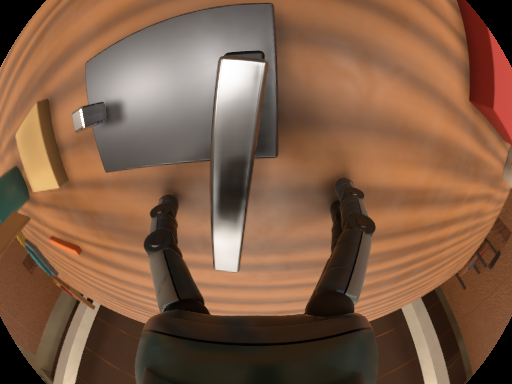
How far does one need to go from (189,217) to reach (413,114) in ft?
0.654

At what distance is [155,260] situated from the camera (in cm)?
6.3

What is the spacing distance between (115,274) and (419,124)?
17.81 inches

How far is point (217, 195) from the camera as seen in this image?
66 mm

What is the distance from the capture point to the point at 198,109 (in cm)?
7.9

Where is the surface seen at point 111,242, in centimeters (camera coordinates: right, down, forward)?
(-18.6, 6.5, 15.8)

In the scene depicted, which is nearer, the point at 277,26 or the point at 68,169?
the point at 277,26

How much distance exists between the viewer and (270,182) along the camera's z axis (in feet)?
0.377

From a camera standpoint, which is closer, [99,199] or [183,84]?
[183,84]

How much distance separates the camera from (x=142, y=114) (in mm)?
77

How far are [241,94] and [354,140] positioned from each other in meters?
0.087

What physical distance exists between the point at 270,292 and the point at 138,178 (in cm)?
20.2

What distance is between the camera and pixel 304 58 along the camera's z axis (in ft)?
0.240

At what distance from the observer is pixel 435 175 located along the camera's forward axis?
10.8cm

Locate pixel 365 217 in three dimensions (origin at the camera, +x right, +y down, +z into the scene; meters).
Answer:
(0.053, 0.012, 0.070)

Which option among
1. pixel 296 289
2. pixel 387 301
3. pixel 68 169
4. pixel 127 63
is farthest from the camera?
pixel 387 301

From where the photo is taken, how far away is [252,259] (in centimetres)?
15.9

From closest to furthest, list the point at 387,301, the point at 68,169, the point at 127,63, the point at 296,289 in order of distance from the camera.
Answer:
the point at 127,63, the point at 68,169, the point at 296,289, the point at 387,301

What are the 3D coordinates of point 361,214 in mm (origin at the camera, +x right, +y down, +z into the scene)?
(52, 11, 72)

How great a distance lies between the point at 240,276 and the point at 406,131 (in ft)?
0.701

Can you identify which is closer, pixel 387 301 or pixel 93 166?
pixel 93 166

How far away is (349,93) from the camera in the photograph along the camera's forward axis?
0.269ft
